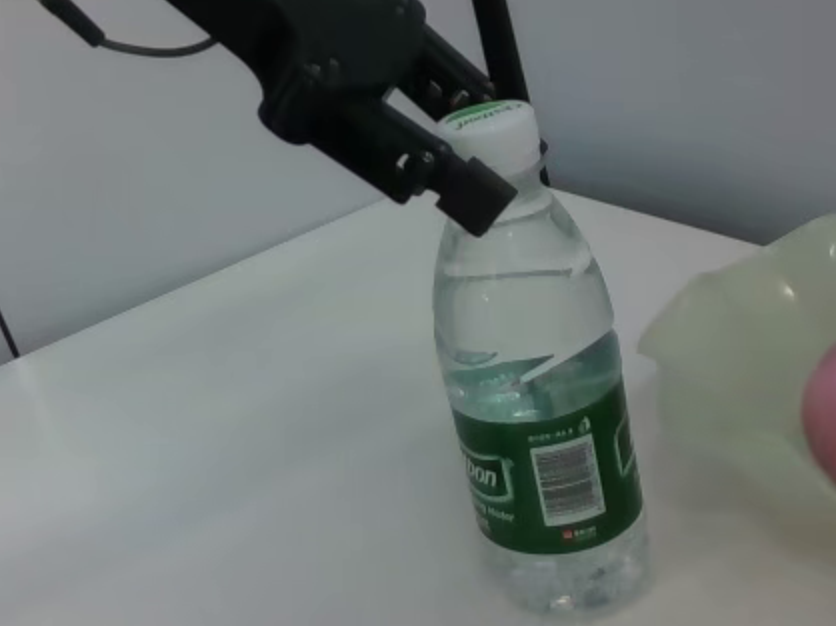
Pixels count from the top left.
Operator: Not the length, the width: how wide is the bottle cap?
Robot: Approximately 27 mm.
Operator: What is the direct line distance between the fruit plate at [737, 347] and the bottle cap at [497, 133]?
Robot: Approximately 186 mm.
